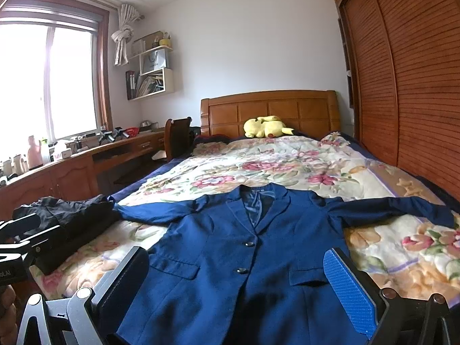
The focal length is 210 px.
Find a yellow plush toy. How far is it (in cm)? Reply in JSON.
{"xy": [268, 126], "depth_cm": 175.4}
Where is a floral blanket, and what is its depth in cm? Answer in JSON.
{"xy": [386, 247], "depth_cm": 36.6}
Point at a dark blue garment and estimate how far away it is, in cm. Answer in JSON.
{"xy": [233, 289], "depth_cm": 30.2}
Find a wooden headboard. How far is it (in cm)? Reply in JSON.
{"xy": [312, 112], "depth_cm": 180.1}
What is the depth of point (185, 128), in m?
1.709
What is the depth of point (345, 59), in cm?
157.5
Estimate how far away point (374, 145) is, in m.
1.204
